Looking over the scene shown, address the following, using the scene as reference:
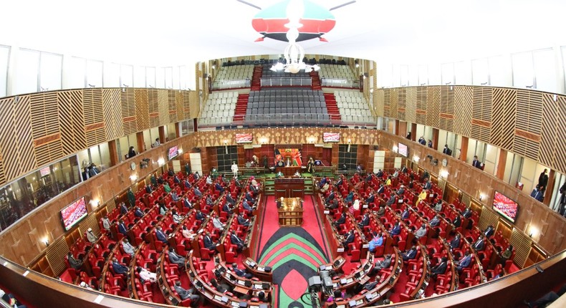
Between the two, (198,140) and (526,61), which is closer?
(526,61)

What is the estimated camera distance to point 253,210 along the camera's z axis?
1329 cm

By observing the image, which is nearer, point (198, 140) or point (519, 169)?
point (519, 169)

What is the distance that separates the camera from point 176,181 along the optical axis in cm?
1688

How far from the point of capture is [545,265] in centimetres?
540

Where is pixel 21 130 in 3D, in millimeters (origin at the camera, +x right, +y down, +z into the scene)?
(-6445, -591, 7375)

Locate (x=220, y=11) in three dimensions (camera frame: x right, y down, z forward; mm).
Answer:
(-1834, -4160, 8766)

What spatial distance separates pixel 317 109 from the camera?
22.8 metres

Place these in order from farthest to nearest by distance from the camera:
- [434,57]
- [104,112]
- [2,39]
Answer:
[434,57], [104,112], [2,39]

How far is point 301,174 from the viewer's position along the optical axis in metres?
19.9

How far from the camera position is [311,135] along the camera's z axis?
20.5 m

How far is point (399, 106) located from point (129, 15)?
14.2 meters

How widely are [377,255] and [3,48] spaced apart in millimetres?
12181

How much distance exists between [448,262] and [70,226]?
37.7 feet

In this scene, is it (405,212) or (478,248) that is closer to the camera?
(478,248)

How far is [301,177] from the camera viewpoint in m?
16.6

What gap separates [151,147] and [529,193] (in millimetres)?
16671

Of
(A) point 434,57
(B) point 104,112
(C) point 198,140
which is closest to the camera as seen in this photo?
(B) point 104,112

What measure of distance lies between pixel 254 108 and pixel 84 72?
13078 mm

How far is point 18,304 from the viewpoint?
5.49 metres

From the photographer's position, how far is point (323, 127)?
20531mm

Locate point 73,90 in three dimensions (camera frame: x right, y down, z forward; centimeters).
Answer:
(-657, -199, 939)

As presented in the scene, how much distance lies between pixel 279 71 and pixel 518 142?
20287 mm
